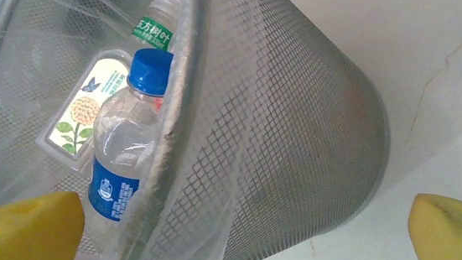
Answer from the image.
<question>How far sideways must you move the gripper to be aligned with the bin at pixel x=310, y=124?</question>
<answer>Right by 35 millimeters</answer>
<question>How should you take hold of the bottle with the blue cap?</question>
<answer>Grip it gently around the body so the thin plastic doesn't crush, and avoid snagging the bag liner.</answer>
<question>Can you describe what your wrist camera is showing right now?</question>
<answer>A grey metal mesh basket, lined with a clear plastic bag, is tipped at an angle on a pale surface with thin cracks. Inside are a clear plastic bottle with a blue cap, part of another bottle with a green label, and a pale item with a flower picture on it. Yellowish gripper fingertips show at the lower left and right edges.</answer>
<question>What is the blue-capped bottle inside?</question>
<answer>A lined metal mesh basket</answer>
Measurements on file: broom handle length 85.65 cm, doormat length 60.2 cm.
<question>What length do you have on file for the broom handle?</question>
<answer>The broom handle is listed as 85.65 cm long.</answer>
